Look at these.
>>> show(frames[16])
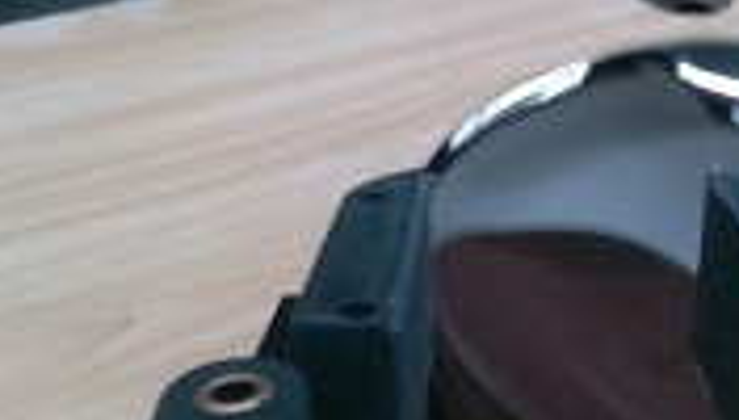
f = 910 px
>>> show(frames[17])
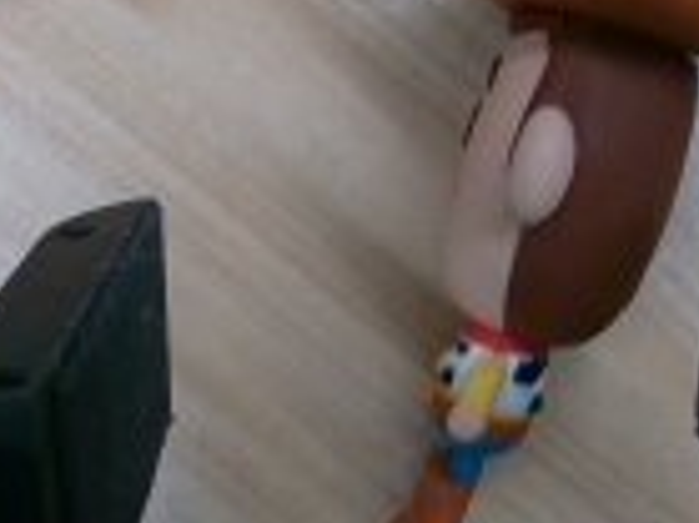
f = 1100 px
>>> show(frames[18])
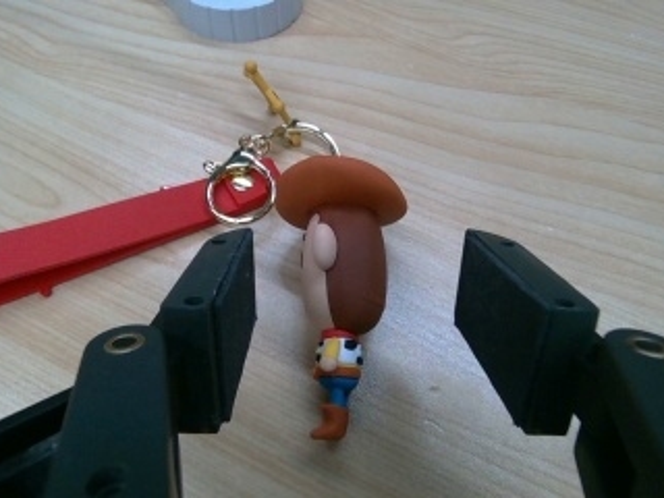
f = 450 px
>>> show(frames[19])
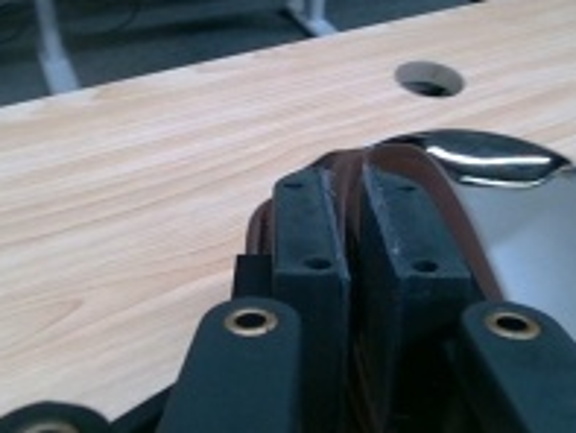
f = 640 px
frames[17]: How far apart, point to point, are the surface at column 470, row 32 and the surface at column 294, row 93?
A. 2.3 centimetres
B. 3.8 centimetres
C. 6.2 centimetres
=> A
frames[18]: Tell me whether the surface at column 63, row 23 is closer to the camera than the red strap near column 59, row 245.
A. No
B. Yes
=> A
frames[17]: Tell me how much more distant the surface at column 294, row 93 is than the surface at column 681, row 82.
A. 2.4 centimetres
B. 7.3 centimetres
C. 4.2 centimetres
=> A
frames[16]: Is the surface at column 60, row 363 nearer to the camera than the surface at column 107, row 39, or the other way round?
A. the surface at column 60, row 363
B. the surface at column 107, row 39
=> A
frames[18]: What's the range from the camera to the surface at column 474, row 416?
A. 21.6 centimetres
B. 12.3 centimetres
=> B
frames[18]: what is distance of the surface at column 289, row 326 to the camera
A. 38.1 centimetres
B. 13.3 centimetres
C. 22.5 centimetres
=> B
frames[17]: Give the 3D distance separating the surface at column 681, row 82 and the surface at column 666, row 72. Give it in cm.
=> 0.2 centimetres
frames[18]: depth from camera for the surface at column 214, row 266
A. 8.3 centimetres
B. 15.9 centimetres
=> A
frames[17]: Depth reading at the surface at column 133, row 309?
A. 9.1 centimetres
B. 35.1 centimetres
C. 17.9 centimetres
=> A
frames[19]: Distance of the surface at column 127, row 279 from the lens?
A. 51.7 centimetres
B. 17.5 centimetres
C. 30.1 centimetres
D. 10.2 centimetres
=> C
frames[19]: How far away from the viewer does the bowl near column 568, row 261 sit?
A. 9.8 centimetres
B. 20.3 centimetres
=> B
